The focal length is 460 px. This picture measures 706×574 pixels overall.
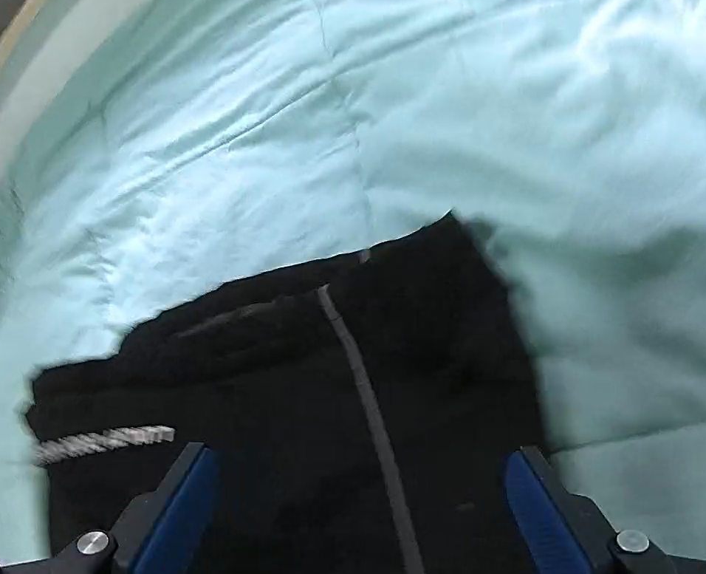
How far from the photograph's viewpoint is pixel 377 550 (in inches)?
8.57

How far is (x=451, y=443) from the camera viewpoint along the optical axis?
228 millimetres

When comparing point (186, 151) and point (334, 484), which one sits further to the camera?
point (186, 151)

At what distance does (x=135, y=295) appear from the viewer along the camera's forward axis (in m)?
0.432

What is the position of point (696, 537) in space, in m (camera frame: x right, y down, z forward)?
(0.174, 0.121, 0.153)

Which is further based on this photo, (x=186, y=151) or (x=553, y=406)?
(x=186, y=151)

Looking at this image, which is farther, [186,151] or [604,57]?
[186,151]

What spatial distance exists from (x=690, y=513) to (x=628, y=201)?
0.170 m

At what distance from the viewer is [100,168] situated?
1.778ft

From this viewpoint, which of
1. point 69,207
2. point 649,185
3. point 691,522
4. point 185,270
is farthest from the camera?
point 69,207

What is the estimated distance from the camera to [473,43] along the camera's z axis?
29.2cm

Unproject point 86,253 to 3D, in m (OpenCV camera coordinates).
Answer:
(-0.341, -0.049, 0.513)

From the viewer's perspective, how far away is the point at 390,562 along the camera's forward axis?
21.4cm

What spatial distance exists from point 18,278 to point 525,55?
0.837m

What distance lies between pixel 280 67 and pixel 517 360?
33.8 cm

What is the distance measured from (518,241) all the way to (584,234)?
0.039m

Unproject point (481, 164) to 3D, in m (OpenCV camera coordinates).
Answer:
(0.080, -0.078, 0.270)

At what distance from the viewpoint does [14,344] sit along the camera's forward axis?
0.621 meters

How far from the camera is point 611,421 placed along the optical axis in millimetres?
196

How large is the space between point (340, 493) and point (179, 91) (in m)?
0.468

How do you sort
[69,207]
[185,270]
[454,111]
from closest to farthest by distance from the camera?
1. [454,111]
2. [185,270]
3. [69,207]

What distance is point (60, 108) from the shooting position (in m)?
0.606

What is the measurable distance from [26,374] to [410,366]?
628 mm
